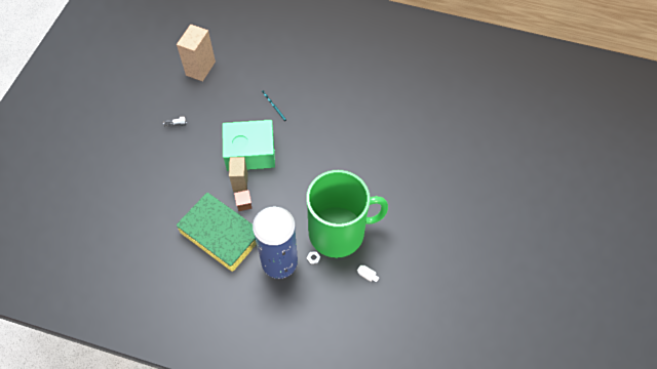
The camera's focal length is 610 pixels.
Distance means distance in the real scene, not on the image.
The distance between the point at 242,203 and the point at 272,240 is 0.166 meters.
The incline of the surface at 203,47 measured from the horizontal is 89°.
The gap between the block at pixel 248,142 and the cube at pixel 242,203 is 0.049 meters.
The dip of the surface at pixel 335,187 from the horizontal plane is 90°.
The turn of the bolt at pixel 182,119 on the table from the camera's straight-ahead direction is 77°.
